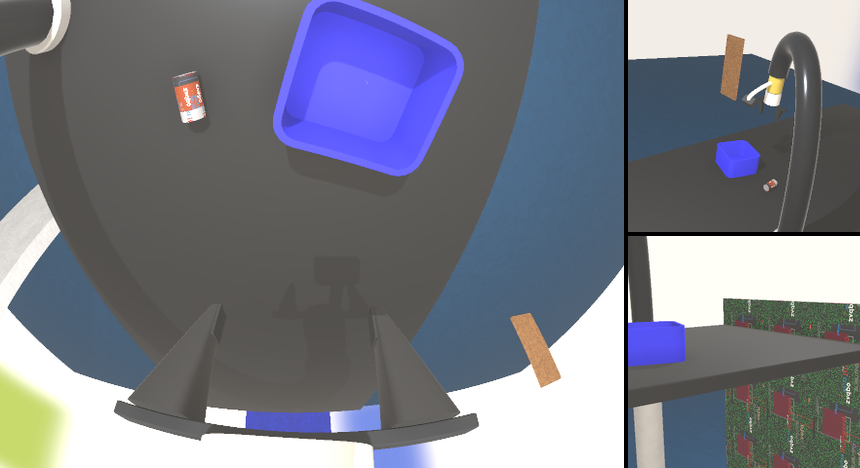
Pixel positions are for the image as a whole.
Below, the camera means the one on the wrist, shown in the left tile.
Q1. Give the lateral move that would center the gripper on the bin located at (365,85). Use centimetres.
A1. right by 6.0

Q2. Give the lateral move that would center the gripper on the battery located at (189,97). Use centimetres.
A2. left by 11.5

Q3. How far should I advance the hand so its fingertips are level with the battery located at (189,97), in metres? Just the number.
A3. 0.189

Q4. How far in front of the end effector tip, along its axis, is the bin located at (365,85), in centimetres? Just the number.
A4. 22.0

